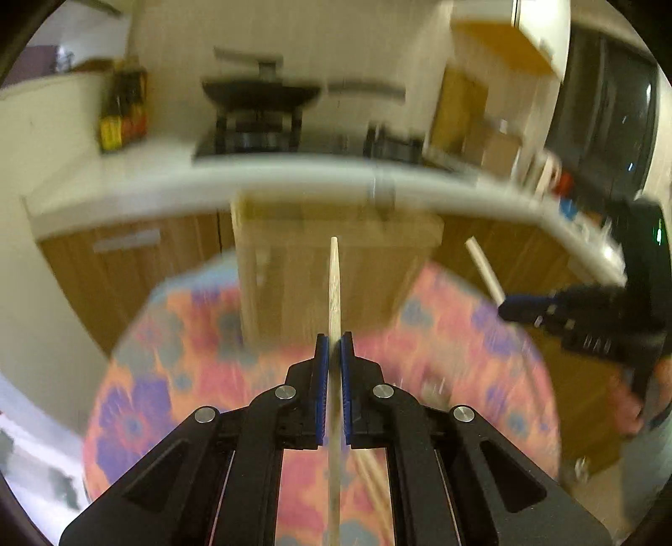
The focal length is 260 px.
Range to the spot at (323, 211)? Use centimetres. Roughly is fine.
26 cm
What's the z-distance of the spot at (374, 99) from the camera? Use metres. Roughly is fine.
0.85 m
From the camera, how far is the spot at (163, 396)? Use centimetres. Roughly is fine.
19 cm
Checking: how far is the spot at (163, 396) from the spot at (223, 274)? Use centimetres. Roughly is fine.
19 cm
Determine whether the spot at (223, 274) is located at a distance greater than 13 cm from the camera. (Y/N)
Y
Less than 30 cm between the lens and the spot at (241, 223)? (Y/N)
Y
